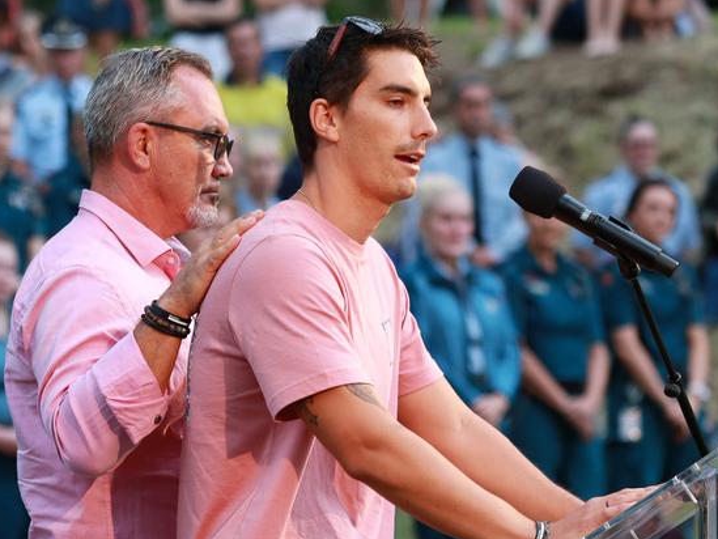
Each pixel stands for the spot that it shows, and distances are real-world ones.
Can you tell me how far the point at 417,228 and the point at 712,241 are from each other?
7.95 metres

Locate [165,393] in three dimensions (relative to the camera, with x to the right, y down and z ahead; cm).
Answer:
(-42, 27, 724)

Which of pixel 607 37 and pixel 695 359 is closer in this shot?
pixel 695 359

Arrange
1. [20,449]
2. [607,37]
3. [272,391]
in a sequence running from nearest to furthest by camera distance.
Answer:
1. [272,391]
2. [20,449]
3. [607,37]

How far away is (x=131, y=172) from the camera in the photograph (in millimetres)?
8125

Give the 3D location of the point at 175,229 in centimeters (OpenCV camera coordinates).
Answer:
(-45, -10, 830)

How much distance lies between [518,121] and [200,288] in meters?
22.5

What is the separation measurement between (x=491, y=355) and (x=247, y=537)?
9491 millimetres

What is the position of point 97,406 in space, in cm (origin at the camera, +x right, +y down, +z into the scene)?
(-55, 29, 704)

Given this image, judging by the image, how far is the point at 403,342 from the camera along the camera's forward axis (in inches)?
312

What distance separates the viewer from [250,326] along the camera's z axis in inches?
268

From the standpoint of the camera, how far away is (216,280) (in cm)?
703

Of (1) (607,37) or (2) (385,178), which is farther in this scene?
(1) (607,37)

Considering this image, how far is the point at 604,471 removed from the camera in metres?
17.6

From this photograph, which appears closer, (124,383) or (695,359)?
(124,383)

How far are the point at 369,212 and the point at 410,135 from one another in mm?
220

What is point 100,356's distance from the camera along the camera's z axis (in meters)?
7.31

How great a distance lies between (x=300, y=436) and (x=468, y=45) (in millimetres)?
25887

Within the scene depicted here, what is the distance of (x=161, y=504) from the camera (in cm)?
773

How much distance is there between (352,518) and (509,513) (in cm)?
45

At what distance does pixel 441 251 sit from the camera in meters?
16.4

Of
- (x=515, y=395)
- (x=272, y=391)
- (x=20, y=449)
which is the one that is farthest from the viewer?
(x=515, y=395)

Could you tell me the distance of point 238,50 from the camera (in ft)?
73.6
